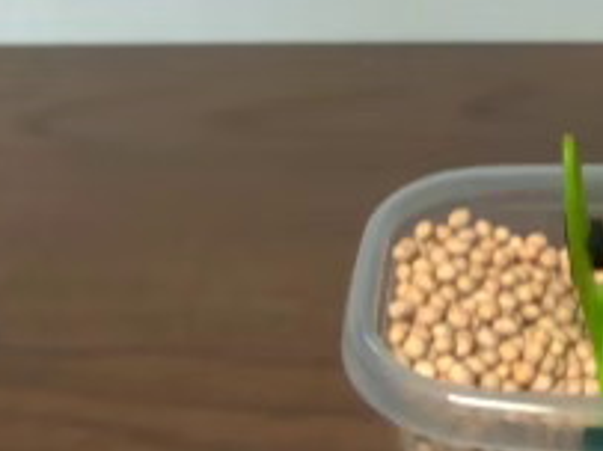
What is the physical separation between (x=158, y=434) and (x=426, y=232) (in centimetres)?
11.4

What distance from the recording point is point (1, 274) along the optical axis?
42.5 centimetres

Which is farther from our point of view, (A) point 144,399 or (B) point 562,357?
(A) point 144,399

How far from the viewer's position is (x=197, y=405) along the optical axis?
339 mm

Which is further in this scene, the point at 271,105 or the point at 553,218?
the point at 271,105

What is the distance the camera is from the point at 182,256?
1.377 ft

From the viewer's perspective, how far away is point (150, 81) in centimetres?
57.9

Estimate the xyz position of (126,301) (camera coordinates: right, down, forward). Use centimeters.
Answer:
(-6.8, 3.1, 39.7)

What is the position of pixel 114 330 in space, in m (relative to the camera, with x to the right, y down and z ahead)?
(-0.070, 0.041, 0.380)

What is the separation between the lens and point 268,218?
437 millimetres

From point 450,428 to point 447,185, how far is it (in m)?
0.10

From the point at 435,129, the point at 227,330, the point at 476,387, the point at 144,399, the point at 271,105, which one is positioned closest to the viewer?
the point at 476,387

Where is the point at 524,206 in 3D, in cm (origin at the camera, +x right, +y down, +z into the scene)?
(7.2, -0.6, 30.4)

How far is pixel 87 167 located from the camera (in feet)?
1.63

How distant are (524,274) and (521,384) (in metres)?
0.05

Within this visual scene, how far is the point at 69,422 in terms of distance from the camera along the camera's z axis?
33.9cm

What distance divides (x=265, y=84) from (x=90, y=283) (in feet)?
0.64

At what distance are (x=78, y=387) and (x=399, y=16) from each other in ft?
1.06

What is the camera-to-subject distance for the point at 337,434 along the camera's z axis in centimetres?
31.6

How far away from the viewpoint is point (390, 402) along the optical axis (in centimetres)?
23.3

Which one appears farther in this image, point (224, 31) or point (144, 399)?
point (224, 31)

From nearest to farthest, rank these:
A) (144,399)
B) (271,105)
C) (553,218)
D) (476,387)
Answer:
(476,387) < (553,218) < (144,399) < (271,105)
